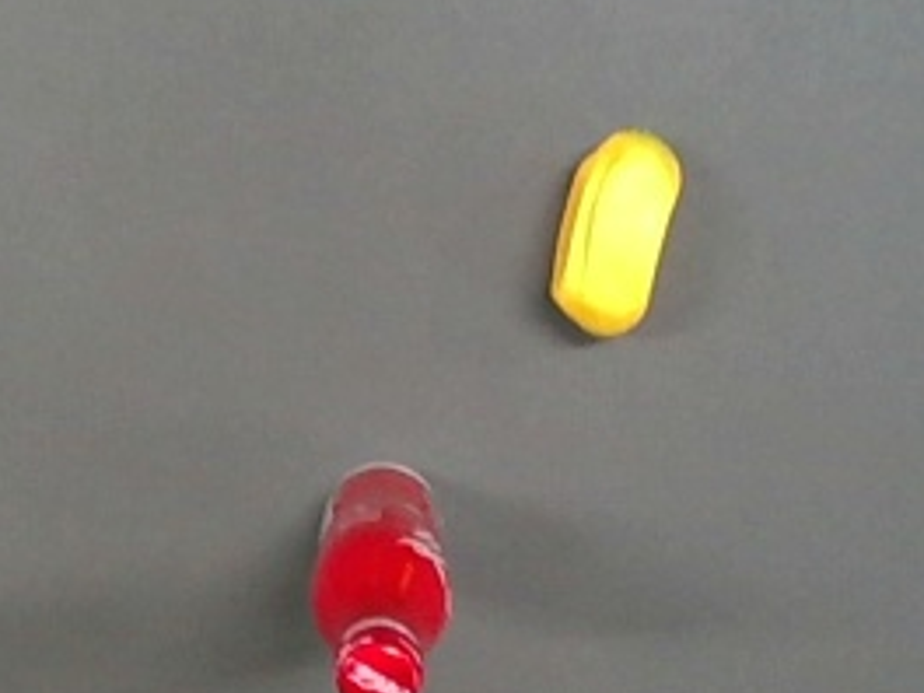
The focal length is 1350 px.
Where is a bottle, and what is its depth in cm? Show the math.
Location: (376, 582)
Endpoints: (313, 593), (449, 593)
Size in pixels = 449 - 313 = 136 px
True size ~ 4.8 cm
Distance from the camera = focal length * true size / size in pixels = 1350 * 4.8 / 136 = 47.6 cm
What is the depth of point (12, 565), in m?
0.612
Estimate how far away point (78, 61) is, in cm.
56.9
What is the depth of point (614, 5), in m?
0.559
